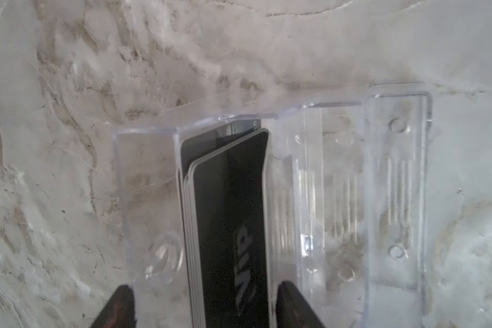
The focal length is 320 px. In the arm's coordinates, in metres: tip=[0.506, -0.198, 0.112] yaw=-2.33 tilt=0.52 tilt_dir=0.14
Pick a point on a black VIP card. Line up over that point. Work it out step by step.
Black VIP card: at (224, 282)
Spot straight below the gripper: (205, 300)
Offset right in the picture ~ 0.005 m
Offset up in the picture ~ 0.003 m
Picture right, in the arm's axes = (cos(yaw), sin(yaw)) = (cos(-2.33), sin(-2.33)) = (-0.688, -0.725)
Picture up, in the arm's axes = (-sin(yaw), cos(yaw)) = (0.725, -0.688)
Move = offset right * picture right + offset up * picture up = 0.005 * (-0.688, -0.725) + 0.003 * (0.725, -0.688) = (-0.001, -0.006) m
Goal = tip + move = (0.506, -0.198) + (-0.001, -0.006) = (0.505, -0.204) m
Distance to move = sqrt((-0.001)**2 + (-0.006)**2) = 0.006 m
Lined up before the move (within 0.02 m)? 0.006 < 0.02, so yes
